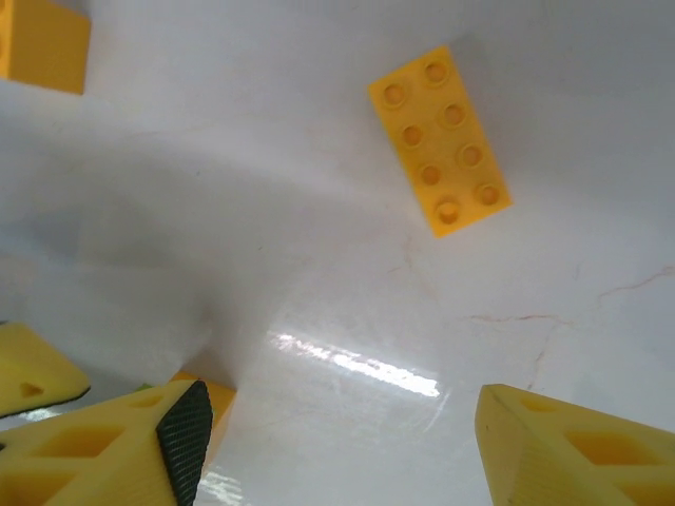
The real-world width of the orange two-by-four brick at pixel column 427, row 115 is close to 1.2 in.
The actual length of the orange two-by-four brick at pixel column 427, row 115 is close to 2.5 in.
